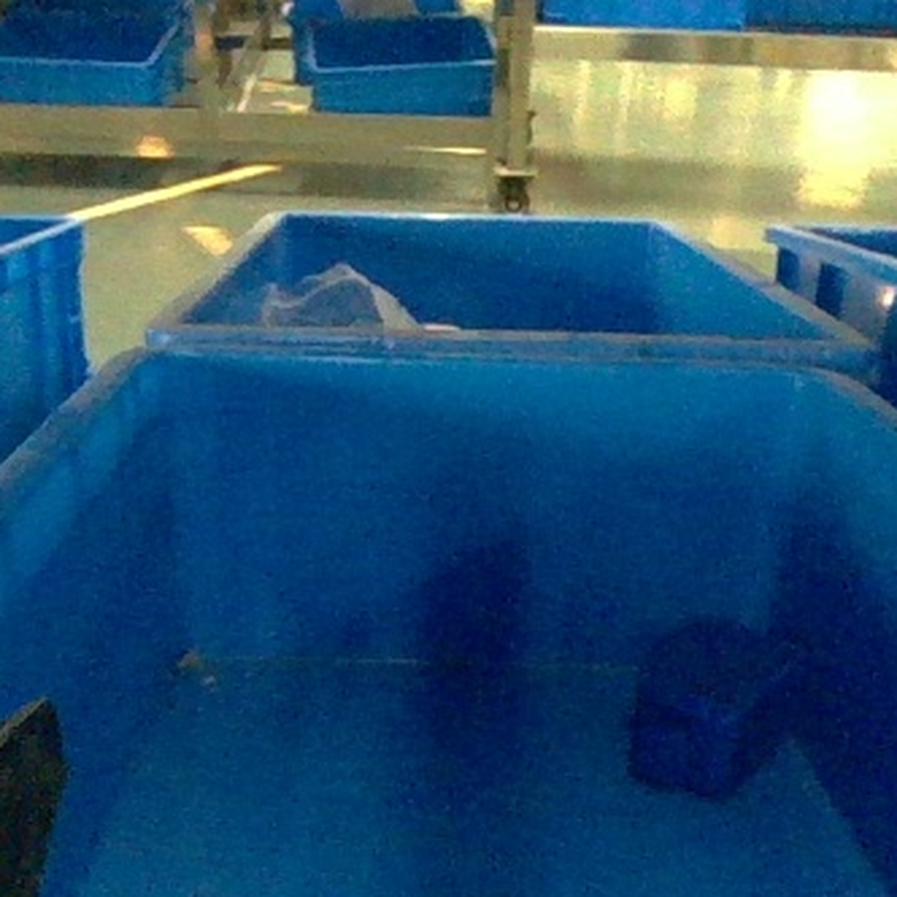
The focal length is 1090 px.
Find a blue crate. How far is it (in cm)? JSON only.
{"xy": [598, 287], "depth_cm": 94.0}
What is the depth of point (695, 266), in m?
0.798
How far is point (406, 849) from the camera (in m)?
0.424
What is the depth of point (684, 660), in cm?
45.6
